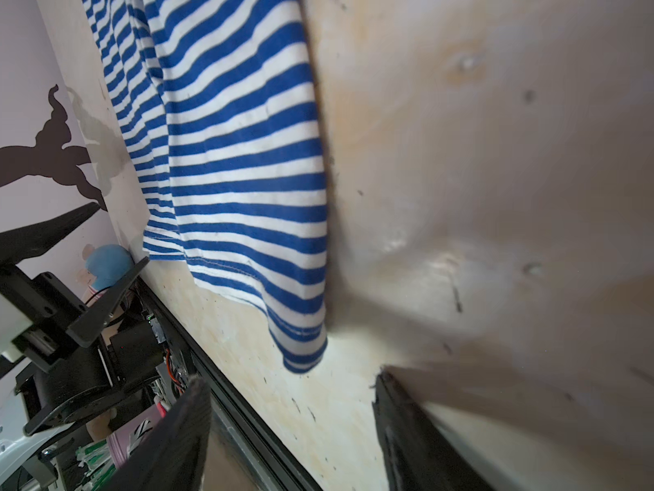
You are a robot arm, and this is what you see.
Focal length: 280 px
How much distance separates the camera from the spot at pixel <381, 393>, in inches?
3.7in

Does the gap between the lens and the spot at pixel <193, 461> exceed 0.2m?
No

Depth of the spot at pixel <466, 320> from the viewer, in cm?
7.3cm

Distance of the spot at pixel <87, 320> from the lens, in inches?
8.1in

